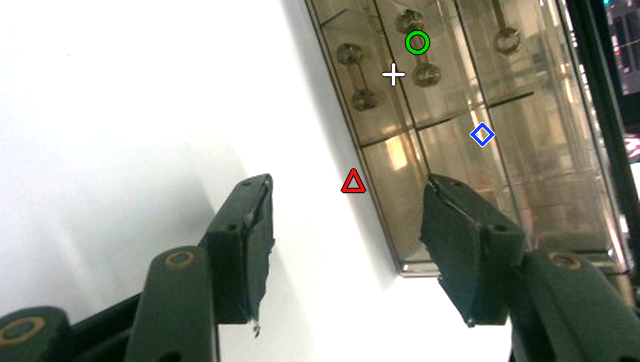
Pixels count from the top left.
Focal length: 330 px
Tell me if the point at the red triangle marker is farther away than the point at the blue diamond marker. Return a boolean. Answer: true
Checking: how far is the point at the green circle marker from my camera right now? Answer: about 155 millimeters
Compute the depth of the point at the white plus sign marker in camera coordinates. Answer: about 165 millimeters
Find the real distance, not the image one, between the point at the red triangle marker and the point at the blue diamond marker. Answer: about 68 millimeters
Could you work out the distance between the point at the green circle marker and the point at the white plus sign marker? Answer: about 18 millimeters
